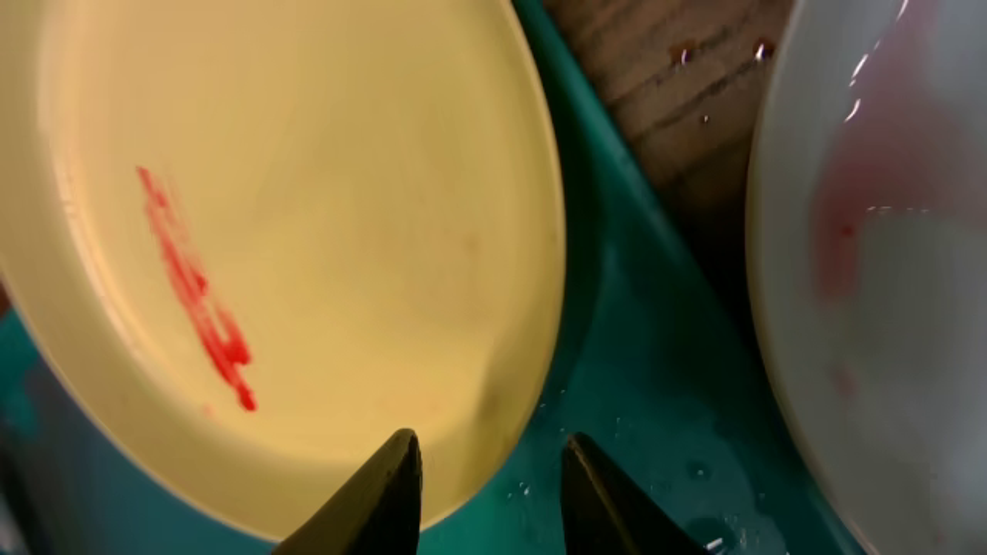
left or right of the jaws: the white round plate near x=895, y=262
right

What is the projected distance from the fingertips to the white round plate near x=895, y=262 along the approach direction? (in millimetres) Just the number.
11

